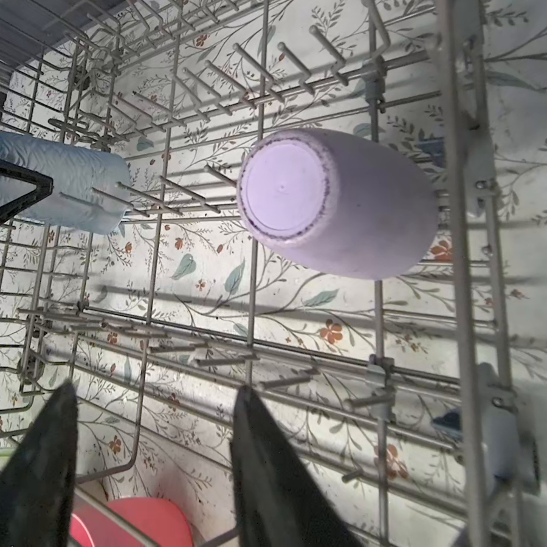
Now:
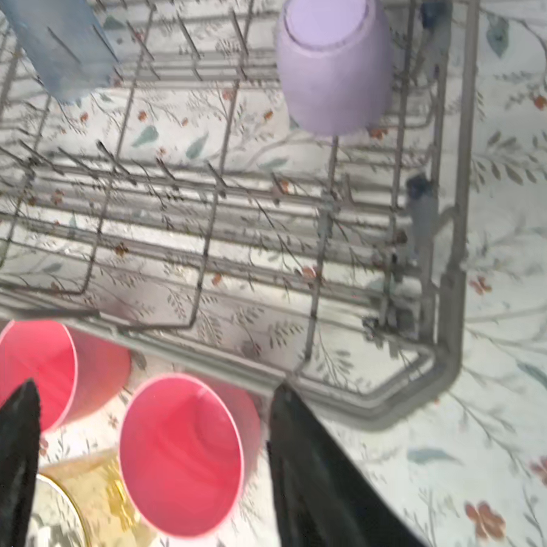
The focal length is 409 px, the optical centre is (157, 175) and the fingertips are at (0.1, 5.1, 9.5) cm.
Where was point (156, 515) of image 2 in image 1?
out of view
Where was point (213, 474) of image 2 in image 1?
out of view
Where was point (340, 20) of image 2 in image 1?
[300, 200]
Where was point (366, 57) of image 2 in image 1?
[343, 237]
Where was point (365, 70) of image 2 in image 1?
[352, 246]
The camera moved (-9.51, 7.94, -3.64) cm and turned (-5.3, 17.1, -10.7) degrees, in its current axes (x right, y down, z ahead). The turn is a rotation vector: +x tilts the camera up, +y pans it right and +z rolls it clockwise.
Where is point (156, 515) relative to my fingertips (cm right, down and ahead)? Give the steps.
Same point in image 1: out of view, so can't triangulate
Depth by eye ≈ 23.8 cm
Right of the camera ≈ 0.0 cm
Down from the camera ≈ 18.5 cm
Offset = (right, down, depth) - fingertips = (0.0, 18.5, 23.8) - (0.1, 5.1, 9.5) = (-0.1, 13.4, 14.3) cm
Between the fingers? no
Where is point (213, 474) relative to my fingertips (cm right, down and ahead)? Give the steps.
Same point in image 1: out of view, so can't triangulate
Depth by eye ≈ 30.1 cm
Right of the camera ≈ 4.2 cm
Down from the camera ≈ 20.6 cm
Offset = (right, down, depth) - fingertips = (4.2, 20.6, 30.1) - (0.1, 5.1, 9.5) = (4.1, 15.5, 20.6) cm
Between the fingers? no
